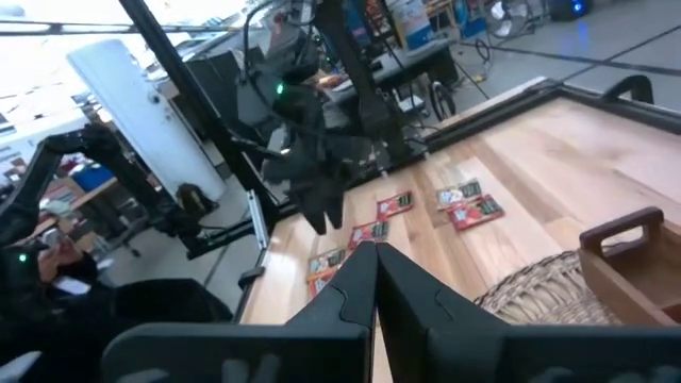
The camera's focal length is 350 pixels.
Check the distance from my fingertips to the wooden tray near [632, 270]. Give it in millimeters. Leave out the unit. 352
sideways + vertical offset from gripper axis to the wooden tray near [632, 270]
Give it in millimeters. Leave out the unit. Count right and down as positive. 268, 130
